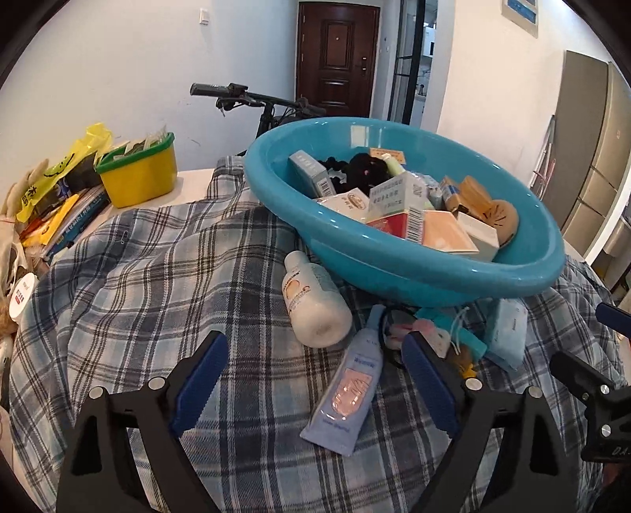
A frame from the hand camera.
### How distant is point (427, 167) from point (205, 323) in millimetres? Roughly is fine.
362

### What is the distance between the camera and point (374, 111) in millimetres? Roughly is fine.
3049

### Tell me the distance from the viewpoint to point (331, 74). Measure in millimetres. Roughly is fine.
2867

